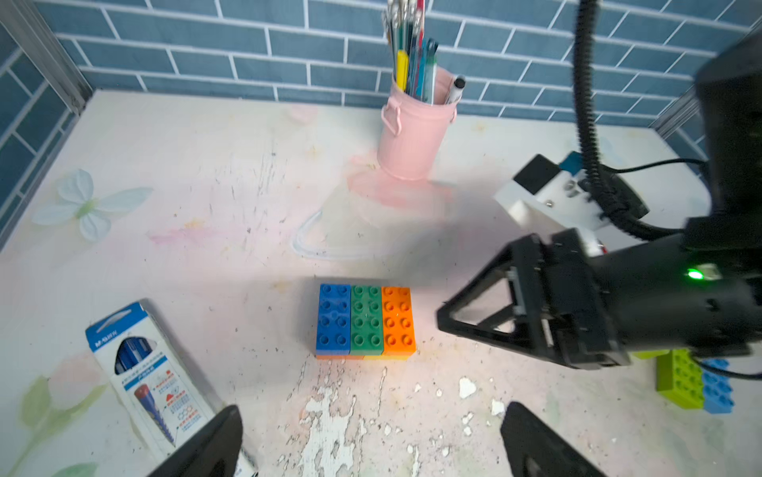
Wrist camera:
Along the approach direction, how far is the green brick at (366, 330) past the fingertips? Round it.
0.14 m

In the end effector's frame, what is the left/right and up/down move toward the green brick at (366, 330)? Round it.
left by 0.01 m, down by 0.09 m

